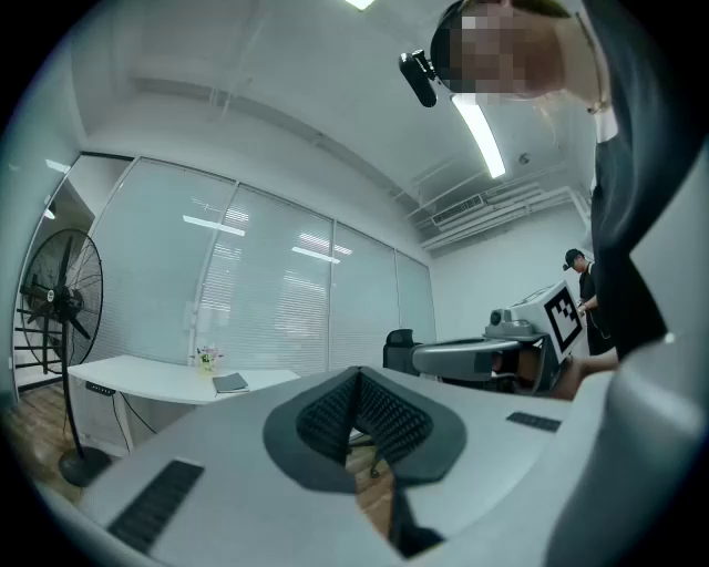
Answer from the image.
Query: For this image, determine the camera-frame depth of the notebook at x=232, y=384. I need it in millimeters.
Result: ~618 millimeters
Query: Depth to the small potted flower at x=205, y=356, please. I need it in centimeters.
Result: ~67.6 centimeters
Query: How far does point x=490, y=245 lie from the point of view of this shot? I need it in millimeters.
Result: ~2446 millimeters
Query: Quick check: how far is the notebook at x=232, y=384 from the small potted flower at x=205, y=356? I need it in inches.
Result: ~9.6 inches
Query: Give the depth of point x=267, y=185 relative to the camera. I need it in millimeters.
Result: ~1363 millimeters
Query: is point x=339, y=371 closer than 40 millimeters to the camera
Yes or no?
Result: No
